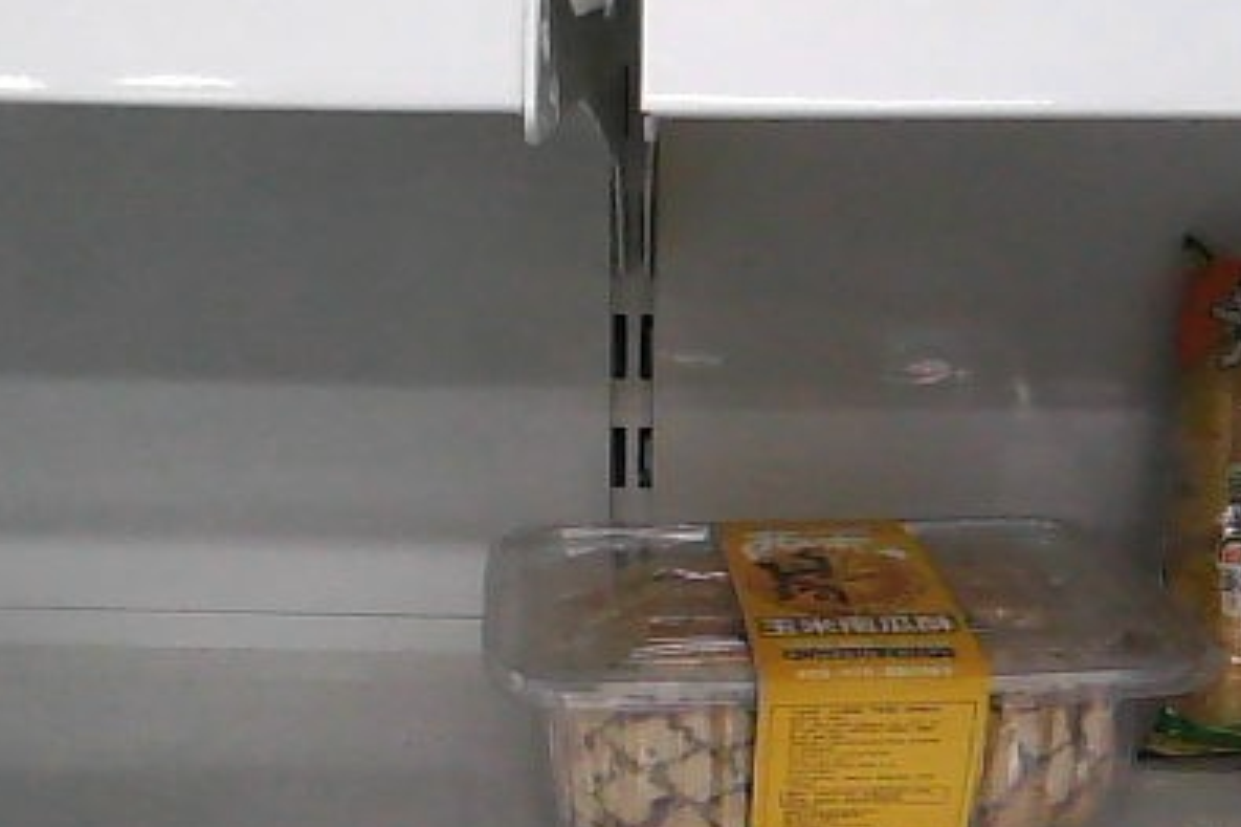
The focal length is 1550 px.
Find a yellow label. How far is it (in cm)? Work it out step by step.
Position in the image: (871, 661)
Opposite edges: (758, 708), (987, 692)
Apparent size = sqrt((987 - 758)**2 + (708 - 692)**2) = 230 px
True size ~ 7.2 cm
Distance = focal length * true size / apparent size = 1550 * 7.2 / 230 = 48.5 cm
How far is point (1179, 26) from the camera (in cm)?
26.0
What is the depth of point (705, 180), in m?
0.629
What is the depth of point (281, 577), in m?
0.711
